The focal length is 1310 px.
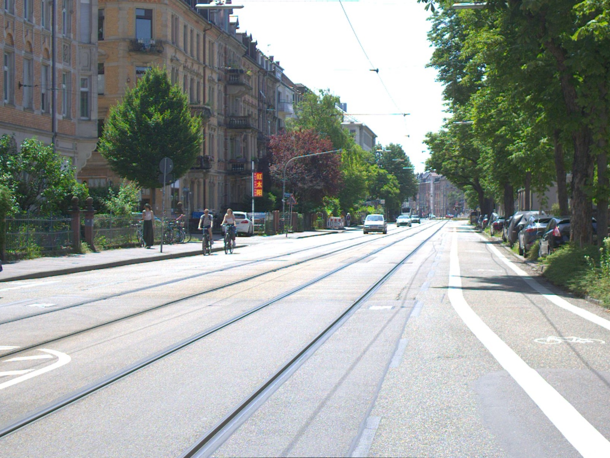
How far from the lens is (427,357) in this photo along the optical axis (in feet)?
43.3

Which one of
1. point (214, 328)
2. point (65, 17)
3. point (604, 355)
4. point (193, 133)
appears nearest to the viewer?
point (604, 355)

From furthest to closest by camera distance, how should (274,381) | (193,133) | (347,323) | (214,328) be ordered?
(193,133) → (347,323) → (214,328) → (274,381)

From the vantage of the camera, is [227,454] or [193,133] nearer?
[227,454]

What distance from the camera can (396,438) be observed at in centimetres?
858

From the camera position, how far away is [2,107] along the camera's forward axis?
164 ft

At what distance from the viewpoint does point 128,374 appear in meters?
12.0

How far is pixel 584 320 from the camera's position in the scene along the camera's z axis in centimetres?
1740

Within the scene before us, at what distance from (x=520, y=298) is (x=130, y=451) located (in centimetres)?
1448

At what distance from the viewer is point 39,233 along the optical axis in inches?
1548

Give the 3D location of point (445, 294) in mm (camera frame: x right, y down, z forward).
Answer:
(2440, 1122, 22675)

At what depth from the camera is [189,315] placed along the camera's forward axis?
18.4 meters

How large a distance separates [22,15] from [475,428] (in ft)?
161

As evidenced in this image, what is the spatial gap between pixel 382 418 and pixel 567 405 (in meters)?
1.49

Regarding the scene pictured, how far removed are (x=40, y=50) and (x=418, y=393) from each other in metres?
49.8

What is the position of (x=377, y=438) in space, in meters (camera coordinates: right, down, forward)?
(0.48, 1.37, 8.60)

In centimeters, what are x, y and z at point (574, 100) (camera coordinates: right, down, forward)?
(688, -326, 3330)

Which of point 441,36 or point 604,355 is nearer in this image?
point 604,355

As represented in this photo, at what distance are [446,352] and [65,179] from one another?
31232 millimetres

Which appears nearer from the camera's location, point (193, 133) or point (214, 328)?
point (214, 328)

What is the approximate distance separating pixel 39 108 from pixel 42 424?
164 feet

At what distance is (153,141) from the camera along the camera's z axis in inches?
2700

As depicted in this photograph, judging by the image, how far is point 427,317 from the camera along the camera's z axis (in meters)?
17.9
